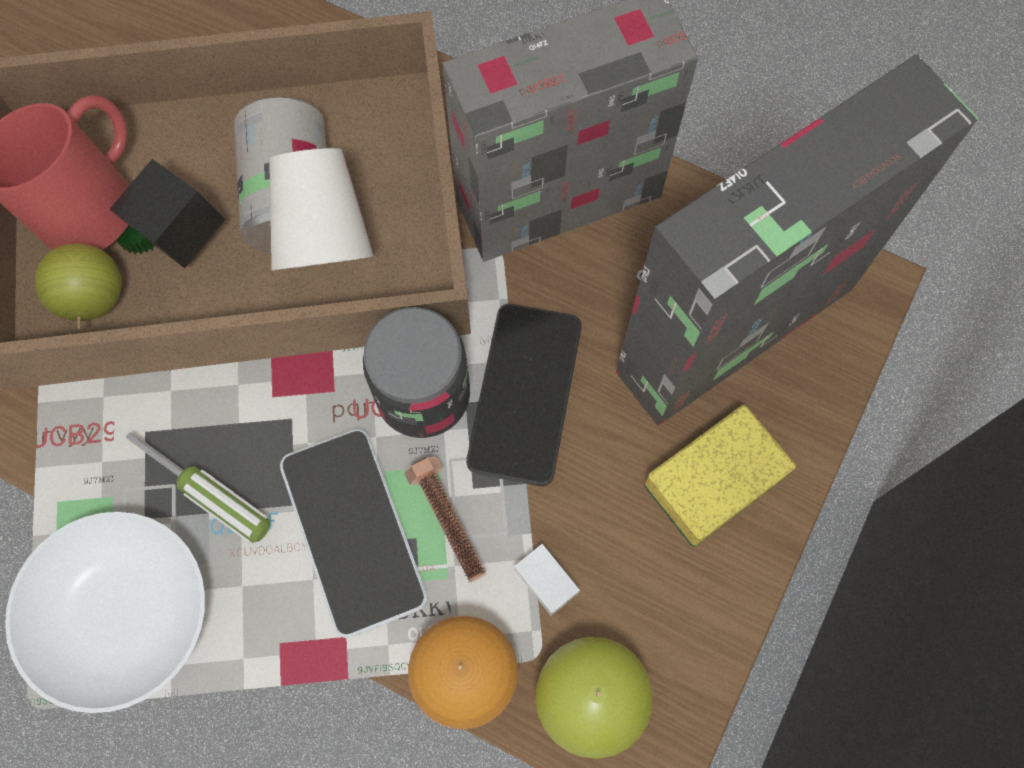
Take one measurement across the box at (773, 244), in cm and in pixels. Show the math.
True size ≈ 28.9 cm
Edges: (622, 350), (968, 108)
Size in the image = √((968 - 622)² + (350 - 108)²) = 422 px
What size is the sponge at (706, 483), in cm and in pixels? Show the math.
True size ≈ 10.0 cm
Edges: (666, 514), (770, 435)
Size in the image = √((770 - 666)² + (514 - 435)²) = 131 px
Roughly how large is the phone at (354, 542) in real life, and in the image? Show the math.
True size ≈ 15.1 cm
Edges: (318, 442), (384, 623)
Size in the image = √((384 - 318)² + (623 - 442)²) = 193 px
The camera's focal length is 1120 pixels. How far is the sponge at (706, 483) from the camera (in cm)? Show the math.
Distance = focal length × true size / size in the image = 1120 × 10.0 / 131 = 85.5 cm
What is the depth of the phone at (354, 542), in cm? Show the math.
Distance = focal length × true size / size in the image = 1120 × 15.1 / 193 = 87.6 cm
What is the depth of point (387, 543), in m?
0.86
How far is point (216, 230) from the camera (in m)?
0.91
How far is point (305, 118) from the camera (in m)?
0.91
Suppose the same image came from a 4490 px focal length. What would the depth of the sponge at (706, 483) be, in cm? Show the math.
Distance = focal length × true size / size in the image = 4490 × 10.0 / 131 = 342.7 cm
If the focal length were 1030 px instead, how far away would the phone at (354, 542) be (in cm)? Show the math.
Distance = focal length × true size / size in the image = 1030 × 15.1 / 193 = 80.6 cm
